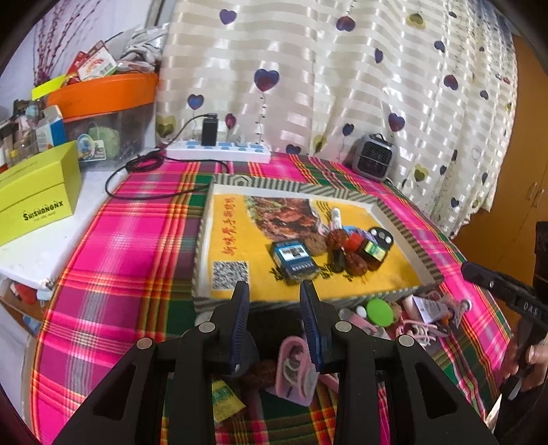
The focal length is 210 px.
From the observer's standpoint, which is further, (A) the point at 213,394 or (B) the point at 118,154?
(B) the point at 118,154

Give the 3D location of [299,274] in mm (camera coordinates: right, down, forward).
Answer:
(26, 42, 209)

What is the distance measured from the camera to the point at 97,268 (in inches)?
6.96

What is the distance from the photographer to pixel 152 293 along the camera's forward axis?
0.178m

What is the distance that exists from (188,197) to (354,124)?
517 millimetres

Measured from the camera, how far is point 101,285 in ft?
0.537

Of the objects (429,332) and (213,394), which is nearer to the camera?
(213,394)

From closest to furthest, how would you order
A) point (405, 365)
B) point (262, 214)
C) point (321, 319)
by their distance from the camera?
point (405, 365) < point (321, 319) < point (262, 214)

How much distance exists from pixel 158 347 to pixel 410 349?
0.097 m

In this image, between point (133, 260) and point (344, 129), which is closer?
point (133, 260)

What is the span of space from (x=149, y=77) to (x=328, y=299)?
0.526 m

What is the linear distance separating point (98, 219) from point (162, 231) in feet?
0.390

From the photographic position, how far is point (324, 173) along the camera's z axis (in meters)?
0.526

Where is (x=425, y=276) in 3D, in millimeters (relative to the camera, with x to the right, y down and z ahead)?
(236, 67, 260)

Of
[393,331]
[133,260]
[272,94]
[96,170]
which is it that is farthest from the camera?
[272,94]

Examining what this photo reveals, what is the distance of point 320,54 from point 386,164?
0.375m

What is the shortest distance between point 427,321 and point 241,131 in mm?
578

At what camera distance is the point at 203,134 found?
43.9 centimetres

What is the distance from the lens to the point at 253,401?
0.405ft

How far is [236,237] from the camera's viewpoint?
0.853 ft

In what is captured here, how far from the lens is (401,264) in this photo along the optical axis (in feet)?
0.941

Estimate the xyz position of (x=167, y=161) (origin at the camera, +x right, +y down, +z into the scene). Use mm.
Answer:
(-241, -162, 419)

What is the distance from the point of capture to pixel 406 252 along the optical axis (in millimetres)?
308
